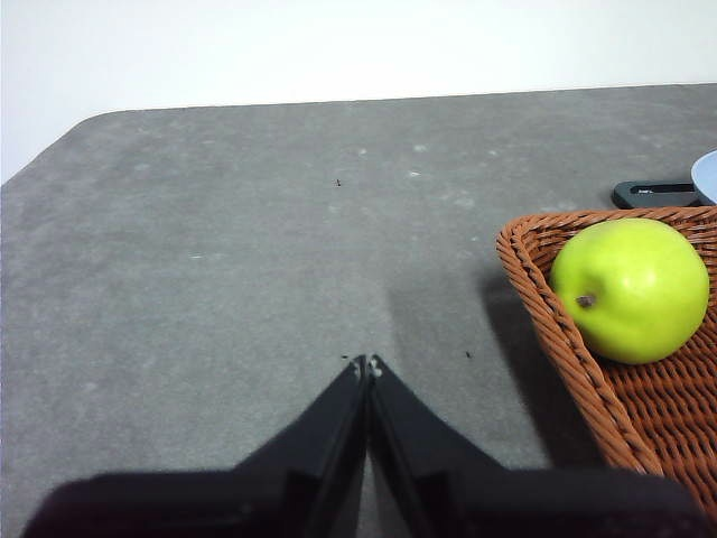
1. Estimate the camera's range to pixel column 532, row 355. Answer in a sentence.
I'd estimate 11.8 inches.
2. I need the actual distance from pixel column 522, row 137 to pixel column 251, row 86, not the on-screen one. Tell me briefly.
About 15.0 inches, straight-line.
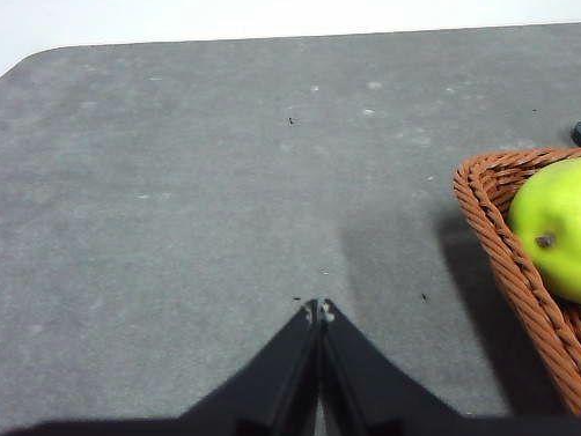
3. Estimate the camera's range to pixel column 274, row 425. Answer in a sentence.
I'd estimate 3.0 inches.
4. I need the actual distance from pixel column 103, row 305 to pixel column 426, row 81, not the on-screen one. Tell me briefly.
About 16.7 inches, straight-line.
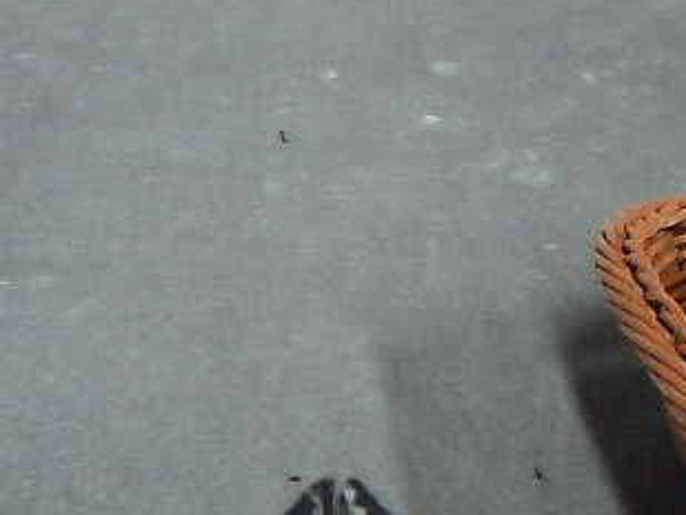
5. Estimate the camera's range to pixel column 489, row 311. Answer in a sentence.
I'd estimate 14.8 inches.
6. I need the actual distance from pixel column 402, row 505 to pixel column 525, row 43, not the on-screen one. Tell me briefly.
About 15.7 inches, straight-line.
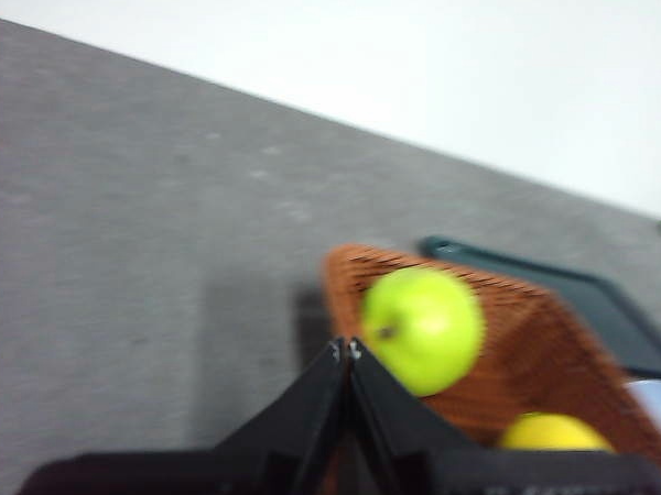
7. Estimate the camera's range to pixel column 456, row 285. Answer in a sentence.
I'd estimate 11.4 inches.
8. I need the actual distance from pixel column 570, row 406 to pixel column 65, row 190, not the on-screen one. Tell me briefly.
About 15.2 inches, straight-line.
